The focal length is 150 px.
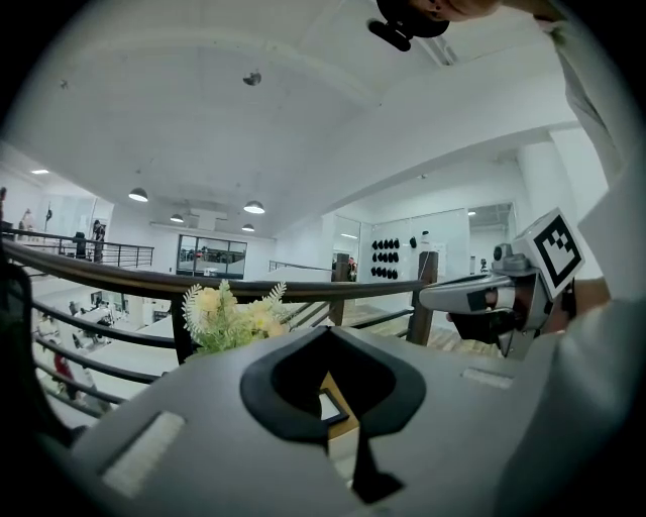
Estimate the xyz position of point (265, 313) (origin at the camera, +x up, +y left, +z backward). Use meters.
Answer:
(-0.089, 0.093, -0.219)

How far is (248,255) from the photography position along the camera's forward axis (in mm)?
5137

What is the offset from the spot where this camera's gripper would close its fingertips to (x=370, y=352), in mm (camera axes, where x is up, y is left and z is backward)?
(3, -15, 40)

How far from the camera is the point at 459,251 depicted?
2366 millimetres

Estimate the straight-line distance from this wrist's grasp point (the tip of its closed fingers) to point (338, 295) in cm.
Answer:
54.2

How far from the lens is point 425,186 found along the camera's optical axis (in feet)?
9.34

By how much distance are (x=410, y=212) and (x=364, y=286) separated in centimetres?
338.5

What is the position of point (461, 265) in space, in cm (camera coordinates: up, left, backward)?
(-16.3, -254.8, -230.9)

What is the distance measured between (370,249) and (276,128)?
12.055 feet

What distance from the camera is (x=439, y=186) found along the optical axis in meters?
2.67

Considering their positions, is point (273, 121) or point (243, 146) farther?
point (243, 146)

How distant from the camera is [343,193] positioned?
2.24 metres

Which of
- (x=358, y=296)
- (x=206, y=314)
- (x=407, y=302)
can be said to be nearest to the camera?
(x=206, y=314)

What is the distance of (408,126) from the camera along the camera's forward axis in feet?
4.27

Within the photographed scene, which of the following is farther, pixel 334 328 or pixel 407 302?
pixel 407 302

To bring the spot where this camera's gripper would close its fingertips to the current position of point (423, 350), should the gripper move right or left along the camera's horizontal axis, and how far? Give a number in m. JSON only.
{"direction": "right", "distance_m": 0.042}

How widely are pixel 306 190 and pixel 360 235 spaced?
1.86 m

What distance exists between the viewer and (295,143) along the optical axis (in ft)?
8.37

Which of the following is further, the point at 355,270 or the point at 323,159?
the point at 355,270

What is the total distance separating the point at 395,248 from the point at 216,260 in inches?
228.43

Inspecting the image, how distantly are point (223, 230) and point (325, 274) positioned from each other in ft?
15.06

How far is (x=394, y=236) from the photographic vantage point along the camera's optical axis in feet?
12.20

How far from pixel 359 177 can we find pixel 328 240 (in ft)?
5.39

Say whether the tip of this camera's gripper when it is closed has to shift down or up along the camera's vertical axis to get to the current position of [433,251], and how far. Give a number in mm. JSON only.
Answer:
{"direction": "up", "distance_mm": 94}

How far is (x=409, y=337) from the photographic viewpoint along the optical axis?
1.08 m

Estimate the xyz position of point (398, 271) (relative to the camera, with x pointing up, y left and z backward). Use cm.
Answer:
(-36.1, -176.6, -352.2)

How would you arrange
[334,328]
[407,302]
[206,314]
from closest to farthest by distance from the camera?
[334,328] → [206,314] → [407,302]
